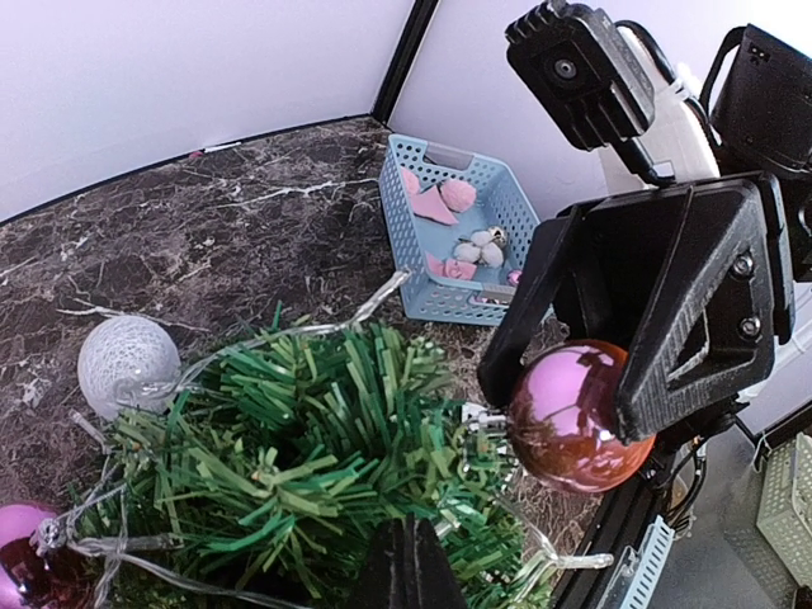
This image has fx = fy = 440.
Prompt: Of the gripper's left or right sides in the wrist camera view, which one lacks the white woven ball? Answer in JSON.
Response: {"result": "right"}

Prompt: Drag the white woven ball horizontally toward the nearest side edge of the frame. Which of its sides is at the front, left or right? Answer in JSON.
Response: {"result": "left"}

